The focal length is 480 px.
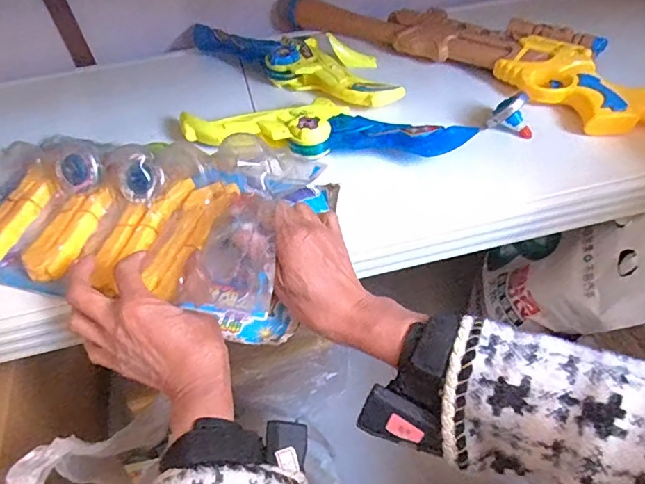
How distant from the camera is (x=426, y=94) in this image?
568mm

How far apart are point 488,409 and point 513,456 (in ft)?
0.120

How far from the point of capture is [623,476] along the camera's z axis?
257 millimetres

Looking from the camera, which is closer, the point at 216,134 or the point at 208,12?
the point at 216,134

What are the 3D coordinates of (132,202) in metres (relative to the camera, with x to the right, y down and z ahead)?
(-0.176, -0.037, 0.447)

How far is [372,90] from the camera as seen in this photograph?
53.4cm

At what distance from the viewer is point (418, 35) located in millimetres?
600

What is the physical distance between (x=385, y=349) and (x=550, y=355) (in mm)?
105

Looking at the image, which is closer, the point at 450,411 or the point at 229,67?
the point at 450,411

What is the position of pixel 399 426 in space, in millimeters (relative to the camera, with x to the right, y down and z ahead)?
(53, 125, 328)

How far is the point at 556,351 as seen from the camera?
0.305m

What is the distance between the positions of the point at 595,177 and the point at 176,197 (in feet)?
1.420

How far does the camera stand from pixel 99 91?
62.2cm

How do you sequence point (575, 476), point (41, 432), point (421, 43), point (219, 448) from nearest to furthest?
1. point (575, 476)
2. point (219, 448)
3. point (41, 432)
4. point (421, 43)

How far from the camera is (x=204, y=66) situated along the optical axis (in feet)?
2.084

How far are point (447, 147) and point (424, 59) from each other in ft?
0.599

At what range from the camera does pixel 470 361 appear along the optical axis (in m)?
0.312

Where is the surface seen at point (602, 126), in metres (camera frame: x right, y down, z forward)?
(0.291, -0.119, 0.501)

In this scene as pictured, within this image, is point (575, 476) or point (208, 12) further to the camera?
point (208, 12)

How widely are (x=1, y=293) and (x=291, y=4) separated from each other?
50.5cm

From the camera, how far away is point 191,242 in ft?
1.394

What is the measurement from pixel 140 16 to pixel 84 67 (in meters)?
0.105

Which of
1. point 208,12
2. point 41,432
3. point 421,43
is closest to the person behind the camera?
point 41,432
